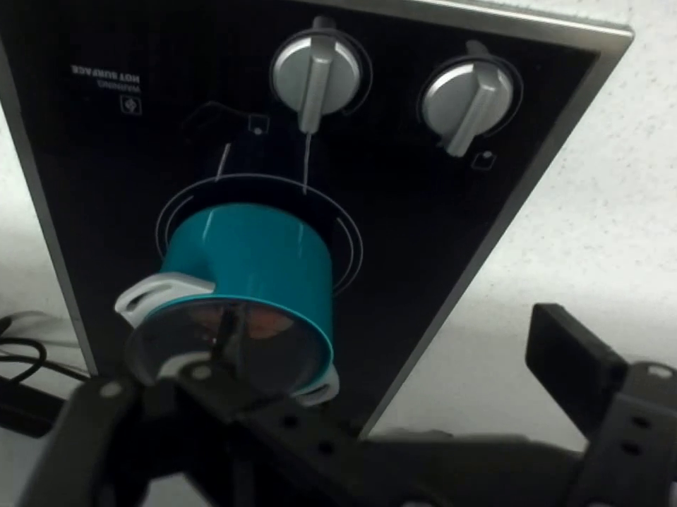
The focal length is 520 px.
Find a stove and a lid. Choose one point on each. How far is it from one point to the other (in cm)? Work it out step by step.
Stove: at (373, 114), depth ≈ 27.0 cm
Lid: at (273, 342), depth ≈ 29.8 cm
Offset in the image plane ≈ 13.5 cm
Depth offset = 29.8 − 27.0 = 2.8 cm
Total distance = √(offset in the image plane² + depth offset²) = √(13.5² + 2.8²) = 13.8 cm
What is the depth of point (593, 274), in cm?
35.6
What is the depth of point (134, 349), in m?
0.295
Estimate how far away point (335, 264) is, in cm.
36.5
